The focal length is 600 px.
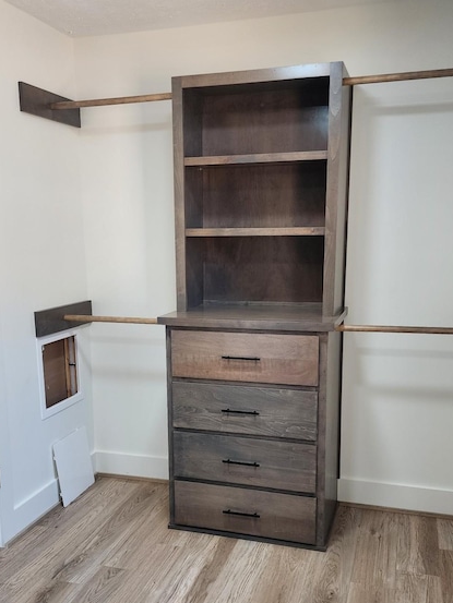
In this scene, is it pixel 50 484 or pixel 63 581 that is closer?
pixel 63 581

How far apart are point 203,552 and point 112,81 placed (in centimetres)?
234

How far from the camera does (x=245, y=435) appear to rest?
2.56 meters

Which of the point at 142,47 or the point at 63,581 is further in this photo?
the point at 142,47

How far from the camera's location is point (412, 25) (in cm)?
273

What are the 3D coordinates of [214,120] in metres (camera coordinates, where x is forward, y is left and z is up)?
(2.97, 0.06, 0.87)

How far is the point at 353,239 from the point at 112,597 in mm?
1886

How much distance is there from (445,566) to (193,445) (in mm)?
1161

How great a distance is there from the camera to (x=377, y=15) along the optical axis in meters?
2.76

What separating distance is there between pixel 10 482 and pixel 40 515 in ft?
1.09

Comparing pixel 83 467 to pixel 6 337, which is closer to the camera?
pixel 6 337

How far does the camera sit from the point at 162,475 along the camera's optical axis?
3.27 meters

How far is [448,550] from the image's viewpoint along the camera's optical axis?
254 cm

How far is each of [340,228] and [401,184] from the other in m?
0.39

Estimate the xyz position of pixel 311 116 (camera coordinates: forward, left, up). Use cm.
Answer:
(284, -39, 85)

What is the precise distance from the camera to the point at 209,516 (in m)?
2.66

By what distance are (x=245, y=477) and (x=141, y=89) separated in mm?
1981

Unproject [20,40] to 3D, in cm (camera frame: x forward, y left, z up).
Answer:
(270, 91, 115)

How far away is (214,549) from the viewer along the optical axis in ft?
8.35

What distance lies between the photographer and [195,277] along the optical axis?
291 centimetres

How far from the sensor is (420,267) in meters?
2.80
